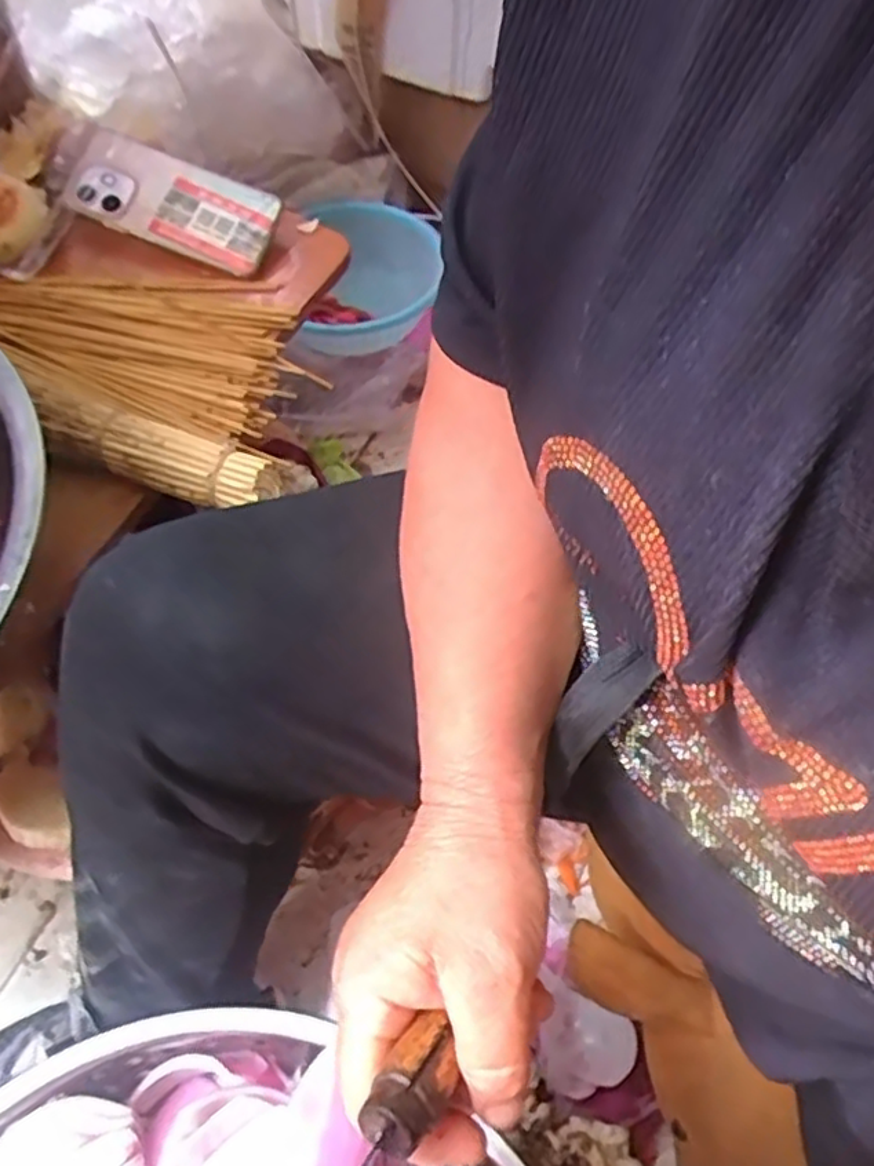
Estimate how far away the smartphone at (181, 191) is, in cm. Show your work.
Edges: (55, 157), (269, 243)
Physical span parallel to the image plane ~ 19.6 cm
Span in pixels = sqrt((269 - 55)**2 + (243 - 157)**2) = 231 px
Focal length ~ 780 px
Depth = focal length * physical span / span in pixels = 780 * 19.6 / 231 = 66.2 cm
